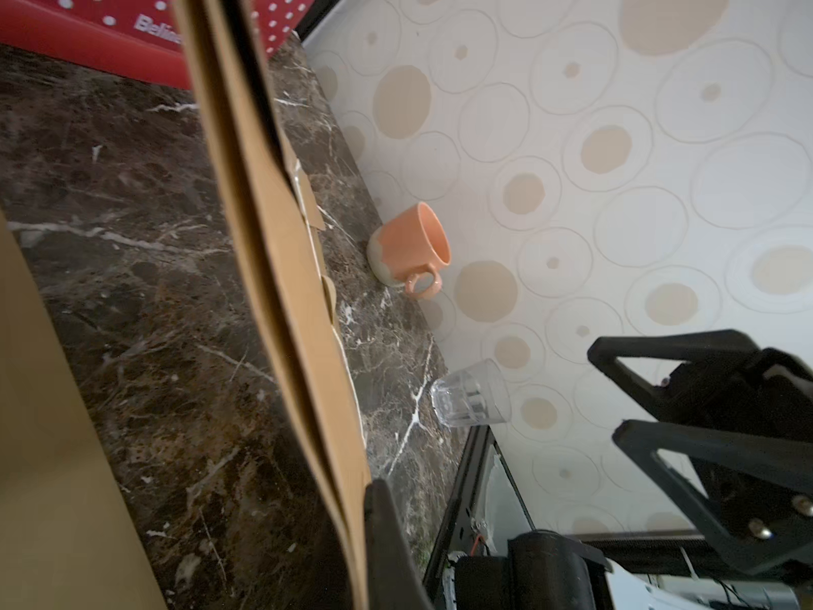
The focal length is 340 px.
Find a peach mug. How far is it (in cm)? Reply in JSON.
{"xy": [409, 250], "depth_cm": 44.8}
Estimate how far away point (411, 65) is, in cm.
56.3
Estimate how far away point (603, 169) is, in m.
0.481
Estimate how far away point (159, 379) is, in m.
0.215
